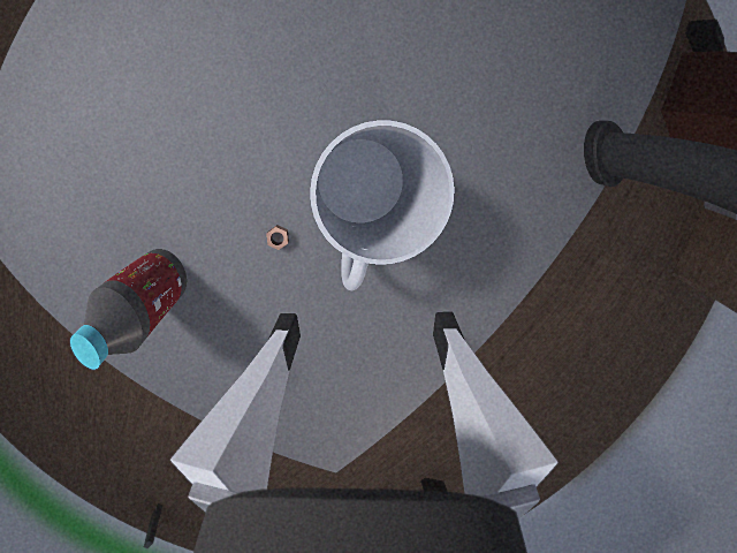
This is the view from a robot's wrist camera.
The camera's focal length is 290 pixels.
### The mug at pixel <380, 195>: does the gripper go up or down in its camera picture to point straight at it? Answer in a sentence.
In my own camera frame, to point at the mug at pixel <380, 195> I have to go up.

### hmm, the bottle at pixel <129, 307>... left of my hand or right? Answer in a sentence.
In the photo, the bottle at pixel <129, 307> is found to the left of the gripper.

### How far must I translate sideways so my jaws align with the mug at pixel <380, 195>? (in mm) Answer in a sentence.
The sideways correction needed to align the end effector with the mug at pixel <380, 195> is 12 mm right.

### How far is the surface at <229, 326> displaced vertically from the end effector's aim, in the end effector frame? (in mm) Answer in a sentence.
To line the gripper up with the surface at <229, 326> in its own frame, it must move 92 mm down.

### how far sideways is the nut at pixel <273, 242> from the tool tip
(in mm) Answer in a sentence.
Lining my fingers up with the nut at pixel <273, 242> takes a sideways move of 89 mm left.

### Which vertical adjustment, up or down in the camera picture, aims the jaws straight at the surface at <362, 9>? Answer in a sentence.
In the wrist camera frame, the gripper points at the surface at <362, 9> by going up.

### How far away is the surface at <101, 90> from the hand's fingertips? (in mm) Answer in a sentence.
The Euclidean distance from the gripper fingertips to the surface at <101, 90> is 359 mm.

